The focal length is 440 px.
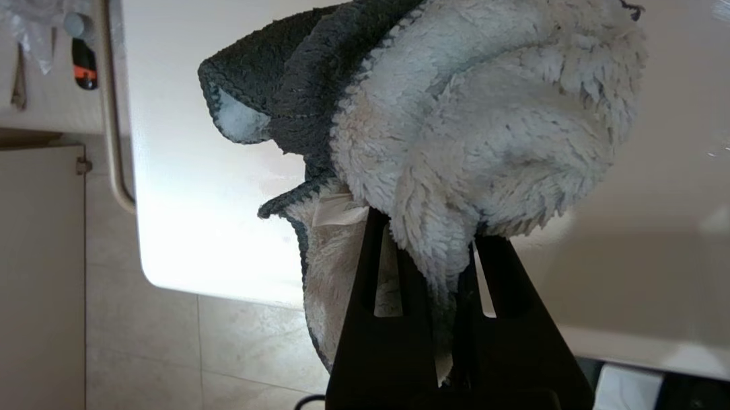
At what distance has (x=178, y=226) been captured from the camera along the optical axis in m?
0.374

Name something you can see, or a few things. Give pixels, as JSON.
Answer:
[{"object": "towel", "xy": [475, 105]}]

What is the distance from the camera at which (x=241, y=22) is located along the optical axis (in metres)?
0.324

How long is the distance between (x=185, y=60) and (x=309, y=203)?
274mm

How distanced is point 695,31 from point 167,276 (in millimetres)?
449

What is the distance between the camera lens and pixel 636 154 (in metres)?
0.302

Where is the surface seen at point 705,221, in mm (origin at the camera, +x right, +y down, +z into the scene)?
(239, 12, 293)

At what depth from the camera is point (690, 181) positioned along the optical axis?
0.294 metres

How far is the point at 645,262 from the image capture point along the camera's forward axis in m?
0.301

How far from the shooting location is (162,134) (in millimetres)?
362

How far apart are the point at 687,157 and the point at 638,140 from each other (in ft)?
0.112

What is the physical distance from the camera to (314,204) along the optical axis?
0.125 m

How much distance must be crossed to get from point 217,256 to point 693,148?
36.8cm

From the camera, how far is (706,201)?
0.292 meters

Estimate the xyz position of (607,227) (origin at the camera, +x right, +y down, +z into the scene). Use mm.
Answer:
(176, 16, 307)
